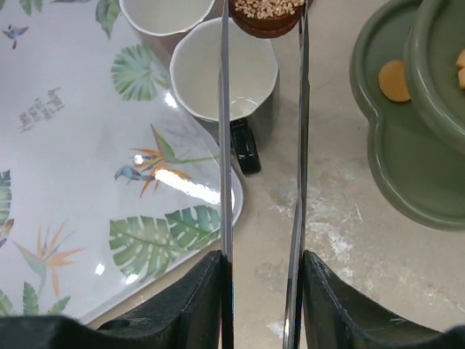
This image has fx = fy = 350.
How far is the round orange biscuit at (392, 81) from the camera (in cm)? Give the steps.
True size ≈ 4.3 cm
Opposite edges: (388, 62), (397, 102)
Apparent size = sqrt((397 - 388)^2 + (102 - 62)^2) = 41 px
Distance from the camera = focal length * true size / apparent size = 350 * 4.3 / 41 = 36.7 cm
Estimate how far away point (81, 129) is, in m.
0.38
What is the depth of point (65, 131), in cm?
38.0
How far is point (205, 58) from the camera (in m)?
0.27
